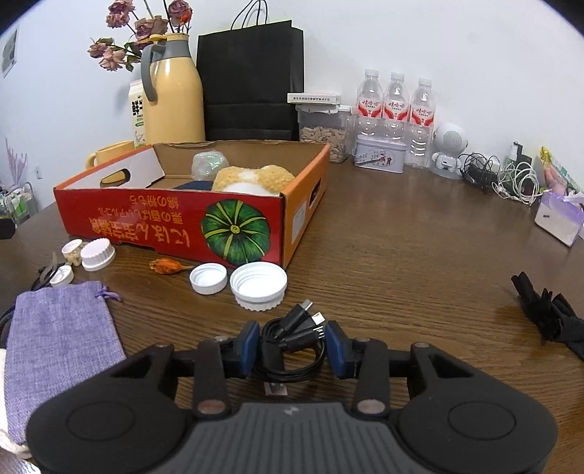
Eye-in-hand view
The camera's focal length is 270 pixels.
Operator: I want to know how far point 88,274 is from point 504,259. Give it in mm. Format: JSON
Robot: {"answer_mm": 464}
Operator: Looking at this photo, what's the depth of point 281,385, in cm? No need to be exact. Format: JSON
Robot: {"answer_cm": 13}
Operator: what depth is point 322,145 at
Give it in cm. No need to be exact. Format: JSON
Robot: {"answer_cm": 36}
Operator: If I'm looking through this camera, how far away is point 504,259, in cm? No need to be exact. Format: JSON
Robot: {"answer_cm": 26}
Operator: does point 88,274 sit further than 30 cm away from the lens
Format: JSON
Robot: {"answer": false}
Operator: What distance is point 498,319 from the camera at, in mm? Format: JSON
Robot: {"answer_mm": 178}
